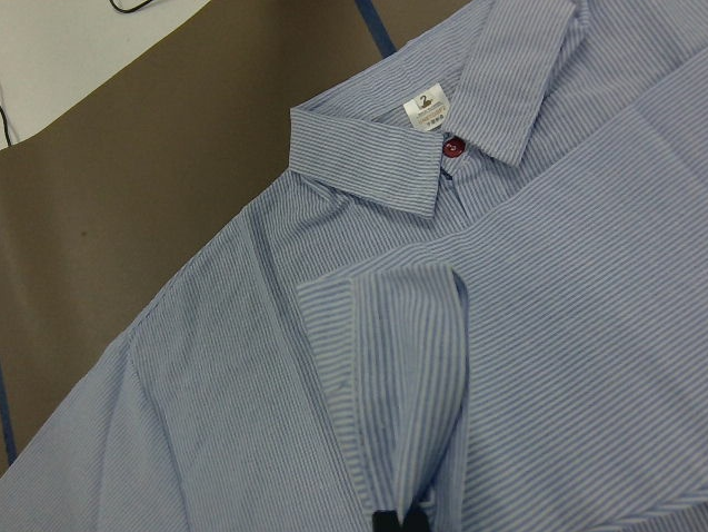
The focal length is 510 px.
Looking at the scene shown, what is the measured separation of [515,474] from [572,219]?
0.14 metres

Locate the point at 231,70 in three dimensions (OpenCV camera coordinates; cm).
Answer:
(-9.2, -14.7, 38.6)

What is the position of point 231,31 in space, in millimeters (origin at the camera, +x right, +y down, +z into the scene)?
(-93, -179, 392)

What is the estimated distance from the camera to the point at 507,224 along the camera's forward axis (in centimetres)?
28.8

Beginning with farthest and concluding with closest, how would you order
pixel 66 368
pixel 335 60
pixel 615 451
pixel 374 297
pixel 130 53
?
1. pixel 130 53
2. pixel 66 368
3. pixel 335 60
4. pixel 615 451
5. pixel 374 297

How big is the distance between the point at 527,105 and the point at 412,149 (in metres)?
0.07

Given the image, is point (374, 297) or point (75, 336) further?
point (75, 336)

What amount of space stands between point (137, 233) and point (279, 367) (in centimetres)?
16.3

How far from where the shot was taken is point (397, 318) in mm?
185

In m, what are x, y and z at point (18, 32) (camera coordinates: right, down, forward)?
(-0.439, -0.304, 0.668)

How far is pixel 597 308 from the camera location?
26.4 cm

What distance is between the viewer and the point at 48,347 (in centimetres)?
40.9

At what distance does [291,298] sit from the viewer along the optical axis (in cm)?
33.4

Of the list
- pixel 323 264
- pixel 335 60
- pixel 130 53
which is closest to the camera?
pixel 323 264

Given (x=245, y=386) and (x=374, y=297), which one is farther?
(x=245, y=386)

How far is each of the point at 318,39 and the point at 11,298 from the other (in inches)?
13.02

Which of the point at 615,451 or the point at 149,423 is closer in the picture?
the point at 615,451

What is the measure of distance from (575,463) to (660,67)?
213 millimetres

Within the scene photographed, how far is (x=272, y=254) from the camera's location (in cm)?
34.5

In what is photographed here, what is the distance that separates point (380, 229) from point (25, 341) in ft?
1.03

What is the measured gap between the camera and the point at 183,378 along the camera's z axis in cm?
35.6

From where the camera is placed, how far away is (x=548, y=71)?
0.938ft

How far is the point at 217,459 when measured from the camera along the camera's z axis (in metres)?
0.34
